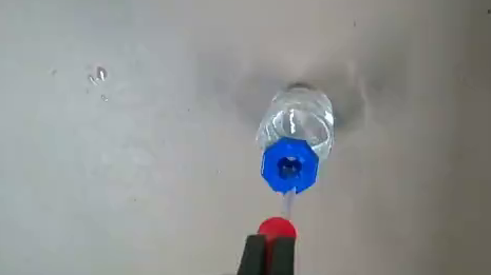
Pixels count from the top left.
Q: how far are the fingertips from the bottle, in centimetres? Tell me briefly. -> The bottle is located 11.2 cm from the end effector's fingertips.
